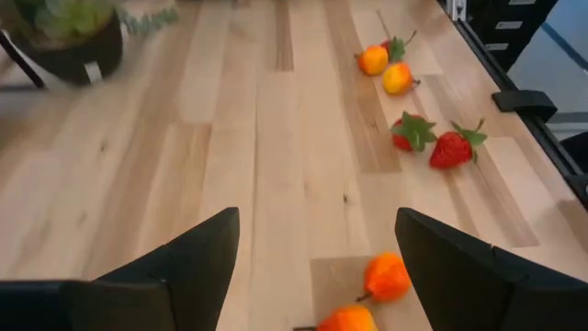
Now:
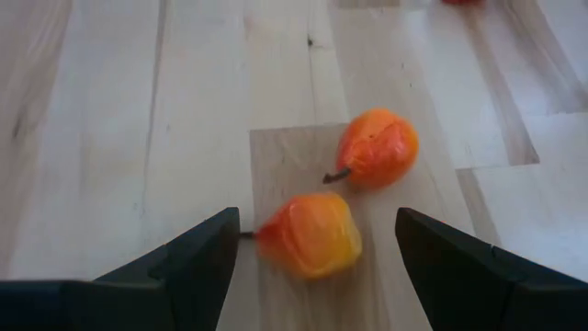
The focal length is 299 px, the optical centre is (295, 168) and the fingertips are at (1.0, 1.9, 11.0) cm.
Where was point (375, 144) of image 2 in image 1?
[385, 277]
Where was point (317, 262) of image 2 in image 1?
out of view
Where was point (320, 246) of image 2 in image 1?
out of view
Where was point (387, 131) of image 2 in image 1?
[392, 269]
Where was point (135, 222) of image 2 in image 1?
[246, 321]
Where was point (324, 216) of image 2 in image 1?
[358, 323]
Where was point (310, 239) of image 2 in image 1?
out of view
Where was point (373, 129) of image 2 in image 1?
[384, 267]
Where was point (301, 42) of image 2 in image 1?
[340, 200]
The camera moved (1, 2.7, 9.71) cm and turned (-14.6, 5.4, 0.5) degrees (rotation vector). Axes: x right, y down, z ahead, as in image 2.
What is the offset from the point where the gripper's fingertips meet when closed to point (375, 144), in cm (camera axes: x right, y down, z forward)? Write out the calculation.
Same point in image 1: (385, 277)
Lens distortion: small
With the camera's turn undone = (385, 277) rotated by (14.6, -5.4, -0.5) degrees = (351, 194)
Disparity in y = 194 - 144 = 50 px
Pixels from centre = 194 - 168 = 26 px
Depth = (focal length · move down - pixels from centre · move ahead) / disparity = (299 · 2.7 - 26 · 9.71) / 50 = (807.3 - 252.46) / 50 = 554.84 / 50 = 11.1 cm
Right of the camera = (x - centre x) · depth / focal length = (375 - 295) · 11.1 / 299 = 3.0 cm
Down from the camera = (y - centre y) · depth / focal length = (144 - 168) · 11.1 / 299 = -0.9 cm
From the fingertips = (right, down, depth) - fingertips = (3.0, -0.9, 11.1) - (1.0, 1.9, 11.0) = (2.0, -2.8, 0.1) cm
Between the fingers? no
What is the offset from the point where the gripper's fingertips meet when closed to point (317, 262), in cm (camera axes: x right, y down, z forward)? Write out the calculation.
Same point in image 1: out of view, so can't triangulate
Depth by eye ≈ 9.0 cm
Right of the camera = (x - centre x) · depth / focal length = (317 - 295) · 9.0 / 299 = 0.7 cm
Down from the camera = (y - centre y) · depth / focal length = (262 - 168) · 9.0 / 299 = 2.8 cm
From the fingertips = (right, down, depth) - fingertips = (0.7, 2.8, 9.0) - (1.0, 1.9, 11.0) = (-0.3, 0.9, -2.0) cm
Between the fingers? yes
